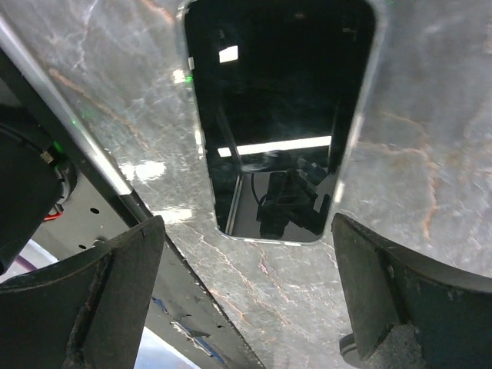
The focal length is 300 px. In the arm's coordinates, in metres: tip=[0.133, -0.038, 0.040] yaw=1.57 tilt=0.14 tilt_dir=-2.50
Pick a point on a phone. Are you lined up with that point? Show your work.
Phone: pixel (280, 115)
Spot straight below the gripper: (251, 180)
Gap right in the image: about 0.014 m
Gap up in the image: about 0.043 m
Image right, in the arm's axes = (cos(yaw), sin(yaw)) = (cos(1.57), sin(1.57)) = (0.001, 1.000)
Image up, in the arm's axes = (-sin(yaw), cos(yaw)) = (-1.000, 0.001)
Move = gap right * image right + gap up * image up = 0.014 * (0.001, 1.000) + 0.043 * (-1.000, 0.001) = (-0.043, 0.014) m
New position = tip + move = (0.133, -0.038) + (-0.043, 0.014) = (0.090, -0.024) m
Length of the move = sqrt((-0.043)^2 + 0.014^2) = 0.045 m
Lined up (within 0.02 m)? 0.045 >= 0.02, so no
